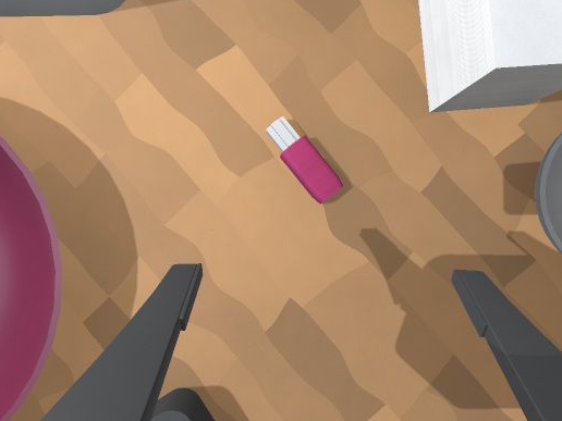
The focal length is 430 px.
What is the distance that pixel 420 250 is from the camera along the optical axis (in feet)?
0.785

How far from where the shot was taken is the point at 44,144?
233 mm

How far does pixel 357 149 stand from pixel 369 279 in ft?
0.237

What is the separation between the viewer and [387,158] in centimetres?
24.0

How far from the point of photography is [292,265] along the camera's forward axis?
23.6 cm

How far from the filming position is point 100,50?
23.6 cm

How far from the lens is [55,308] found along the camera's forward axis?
195mm

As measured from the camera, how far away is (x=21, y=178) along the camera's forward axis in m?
0.204

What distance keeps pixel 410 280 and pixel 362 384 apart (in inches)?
2.49

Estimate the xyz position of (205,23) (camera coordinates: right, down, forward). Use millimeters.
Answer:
(-41, -103, 238)

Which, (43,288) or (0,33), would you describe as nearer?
(43,288)

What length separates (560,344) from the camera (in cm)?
24.1

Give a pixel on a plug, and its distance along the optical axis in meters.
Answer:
(304, 161), 0.224 meters

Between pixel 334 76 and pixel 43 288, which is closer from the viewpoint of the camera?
pixel 43 288

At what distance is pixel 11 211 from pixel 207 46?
5.21 inches

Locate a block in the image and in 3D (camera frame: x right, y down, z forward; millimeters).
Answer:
(516, 23), at (96, -76, 172)

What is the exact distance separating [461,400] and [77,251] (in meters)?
0.225

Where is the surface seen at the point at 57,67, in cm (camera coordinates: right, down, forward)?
(-11.9, -7.6, 23.5)
